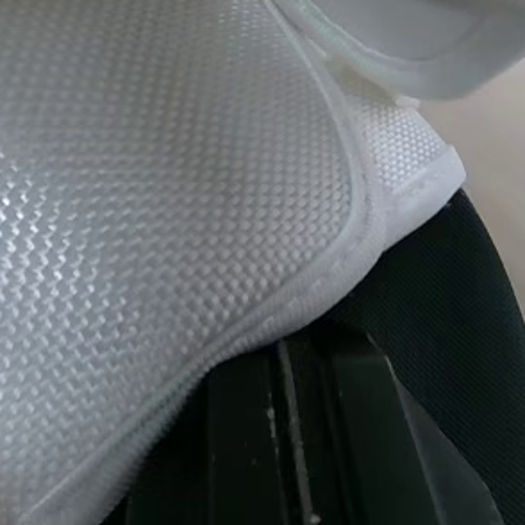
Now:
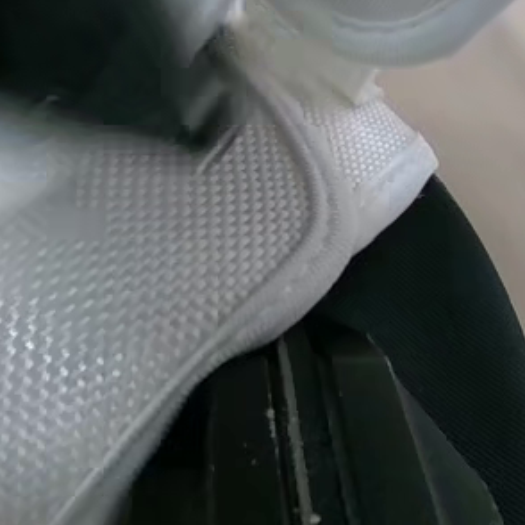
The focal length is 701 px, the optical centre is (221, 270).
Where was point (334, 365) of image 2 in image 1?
on the gripper
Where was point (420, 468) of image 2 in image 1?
on the gripper
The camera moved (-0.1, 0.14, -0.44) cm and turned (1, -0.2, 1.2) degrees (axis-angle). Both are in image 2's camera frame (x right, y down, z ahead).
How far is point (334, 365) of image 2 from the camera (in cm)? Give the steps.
In image 1: it moves with the camera, so can't triangulate
Depth: about 7.1 cm
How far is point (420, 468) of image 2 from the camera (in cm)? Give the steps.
In image 1: it moves with the camera, so can't triangulate
Depth: about 6.1 cm
